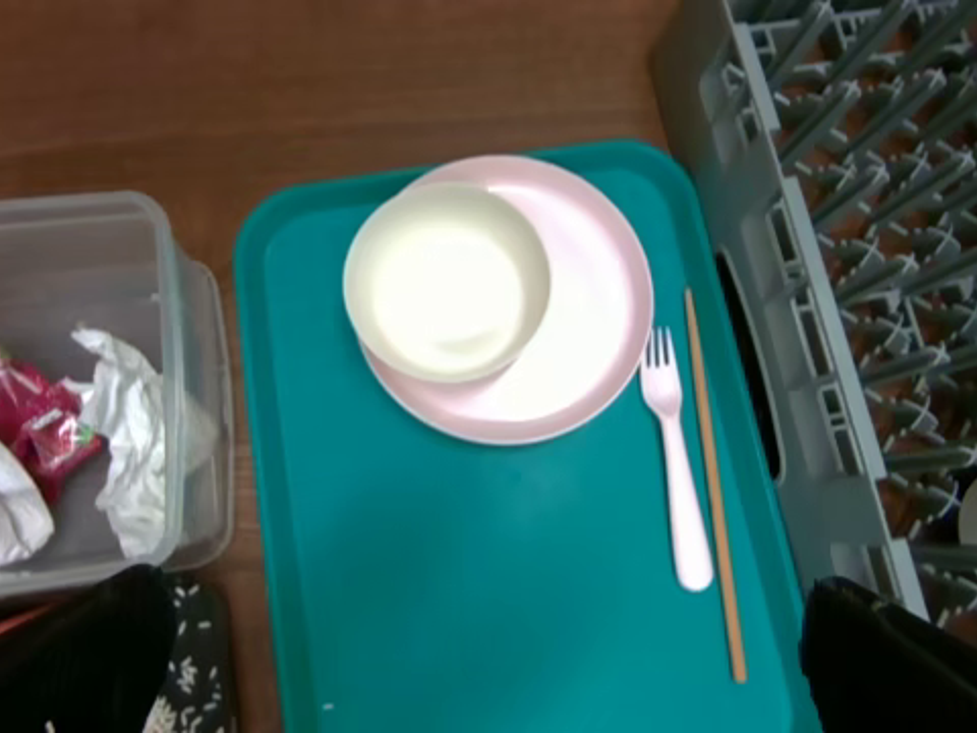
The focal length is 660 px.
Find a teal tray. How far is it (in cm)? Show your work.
Pixel: (481, 607)
Edge pixels: (256, 487), (756, 430)
Size in pixels = √((756 - 256)² + (487 - 430)²) = 503 px
True size ≈ 30.2 cm
Depth = focal length · true size / size in pixels = 660 · 30.2 / 503 = 39.6 cm
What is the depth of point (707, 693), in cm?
38.5
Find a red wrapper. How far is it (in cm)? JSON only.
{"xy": [29, 410], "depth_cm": 36.2}
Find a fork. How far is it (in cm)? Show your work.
Pixel: (658, 375)
Edge pixels: (651, 335), (700, 592)
Size in pixels = √((700 - 651)² + (592 - 335)²) = 262 px
True size ≈ 15.7 cm
Depth = focal length · true size / size in pixels = 660 · 15.7 / 262 = 39.5 cm
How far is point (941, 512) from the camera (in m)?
0.383
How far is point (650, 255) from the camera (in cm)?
44.0
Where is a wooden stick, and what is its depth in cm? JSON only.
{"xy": [695, 334], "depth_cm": 42.6}
